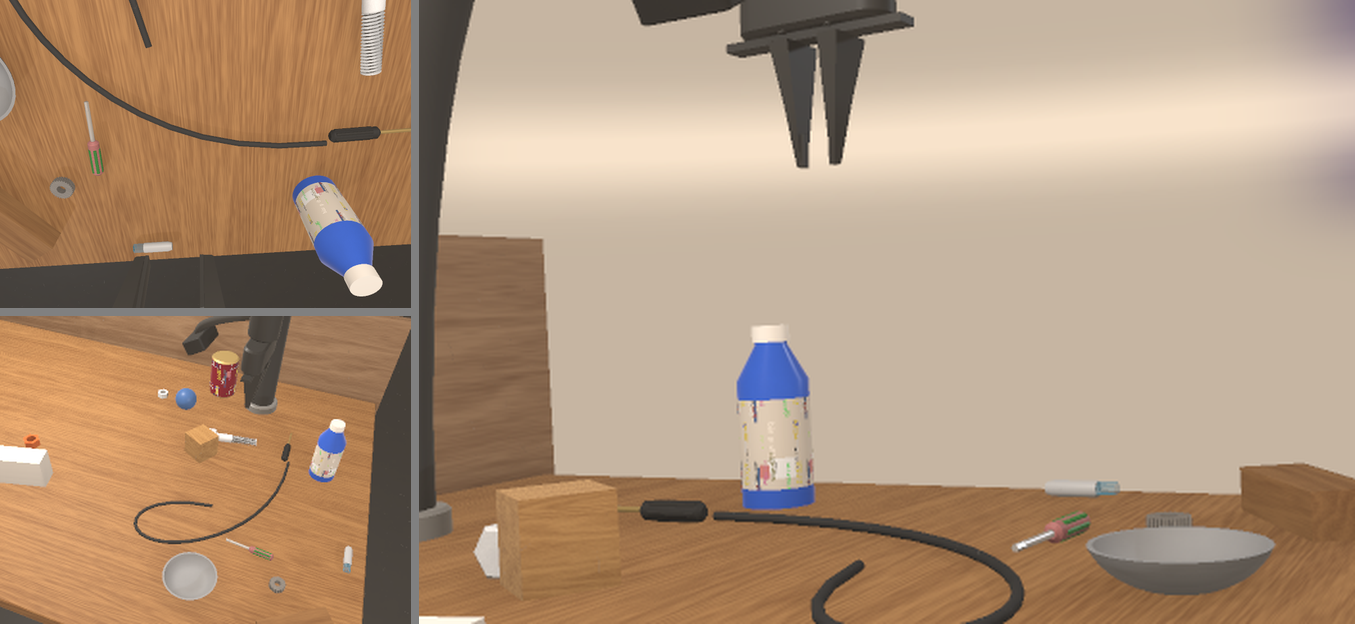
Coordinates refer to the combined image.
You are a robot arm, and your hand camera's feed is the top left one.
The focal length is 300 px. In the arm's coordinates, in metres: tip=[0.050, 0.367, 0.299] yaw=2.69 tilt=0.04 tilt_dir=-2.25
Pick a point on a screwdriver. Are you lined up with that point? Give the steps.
Screwdriver: at (93, 145)
Spot straight below the gripper: (188, 79)
Offset right in the picture ~ -0.111 m
Offset up in the picture ~ -0.071 m
Picture right, in the arm's axes = (cos(yaw), sin(yaw)) = (cos(2.69), sin(2.69)) = (-0.900, 0.436)
Picture up, in the arm's axes = (-sin(yaw), cos(yaw)) = (-0.436, -0.900)
Move = offset right * picture right + offset up * picture up = -0.111 * (-0.900, 0.436) + (-0.071) * (-0.436, -0.900) = (0.131, 0.016) m
Goal = tip + move = (0.050, 0.367) + (0.131, 0.016) = (0.181, 0.383) m
Length of the move = sqrt(0.131**2 + 0.016**2) = 0.132 m
Lined up (within 0.02 m)? 0.132 >= 0.02, so no
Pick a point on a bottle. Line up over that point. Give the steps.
Bottle: at (337, 233)
Spot straight below the gripper: (188, 79)
Offset right in the picture ~ 0.150 m
Offset up in the picture ~ -0.132 m
Picture right, in the arm's axes = (cos(yaw), sin(yaw)) = (cos(2.69), sin(2.69)) = (-0.900, 0.436)
Picture up, in the arm's axes = (-sin(yaw), cos(yaw)) = (-0.436, -0.900)
Move = offset right * picture right + offset up * picture up = 0.150 * (-0.900, 0.436) + (-0.132) * (-0.436, -0.900) = (-0.077, 0.184) m
Goal = tip + move = (0.050, 0.367) + (-0.077, 0.184) = (-0.027, 0.551) m
Length of the move = sqrt((-0.077)**2 + 0.184**2) = 0.199 m
Lined up to begin with (within 0.02 m)? 0.199 >= 0.02, so no
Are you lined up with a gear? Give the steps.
Gear: at (61, 191)
Spot straight below the gripper: (188, 79)
Offset right in the picture ~ -0.167 m
Offset up in the picture ~ -0.140 m
Picture right, in the arm's axes = (cos(yaw), sin(yaw)) = (cos(2.69), sin(2.69)) = (-0.900, 0.436)
Picture up, in the arm's axes = (-sin(yaw), cos(yaw)) = (-0.436, -0.900)
Move = offset right * picture right + offset up * picture up = -0.167 * (-0.900, 0.436) + (-0.140) * (-0.436, -0.900) = (0.211, 0.053) m
Goal = tip + move = (0.050, 0.367) + (0.211, 0.053) = (0.261, 0.420) m
Length of the move = sqrt(0.211**2 + 0.053**2) = 0.218 m
Lined up (within 0.02 m)? 0.218 >= 0.02, so no
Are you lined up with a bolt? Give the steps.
Bolt: at (371, 36)
Spot straight below the gripper: (188, 79)
Offset right in the picture ~ 0.177 m
Offset up in the picture ~ 0.046 m
Picture right, in the arm's axes = (cos(yaw), sin(yaw)) = (cos(2.69), sin(2.69)) = (-0.900, 0.436)
Picture up, in the arm's axes = (-sin(yaw), cos(yaw)) = (-0.436, -0.900)
Move = offset right * picture right + offset up * picture up = 0.177 * (-0.900, 0.436) + 0.046 * (-0.436, -0.900) = (-0.179, 0.036) m
Goal = tip + move = (0.050, 0.367) + (-0.179, 0.036) = (-0.129, 0.403) m
Length of the move = sqrt((-0.179)**2 + 0.036**2) = 0.183 m
Lined up (within 0.02 m)? 0.183 >= 0.02, so no
